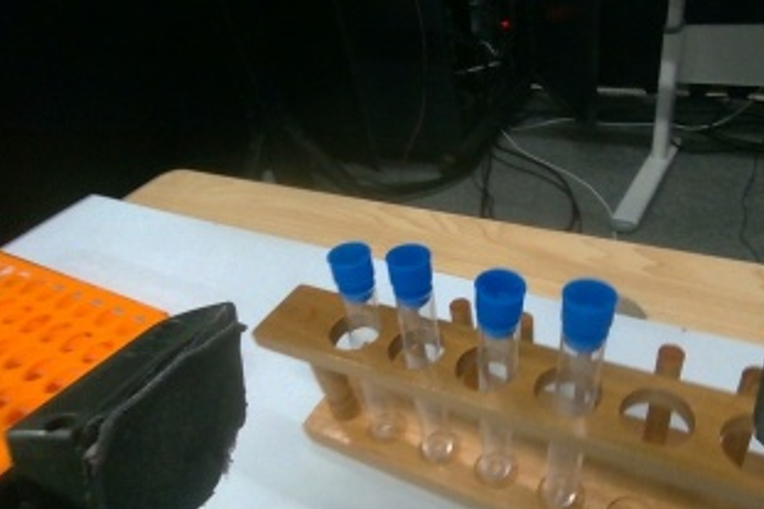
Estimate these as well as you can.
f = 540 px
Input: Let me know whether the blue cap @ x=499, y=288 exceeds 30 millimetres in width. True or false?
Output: False
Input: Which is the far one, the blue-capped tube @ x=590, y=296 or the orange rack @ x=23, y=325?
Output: orange rack
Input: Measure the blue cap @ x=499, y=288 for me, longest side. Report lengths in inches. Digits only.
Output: 0.8
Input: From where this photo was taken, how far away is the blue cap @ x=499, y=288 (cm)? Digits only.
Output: 16.9
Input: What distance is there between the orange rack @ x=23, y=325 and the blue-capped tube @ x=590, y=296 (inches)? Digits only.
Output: 13.7
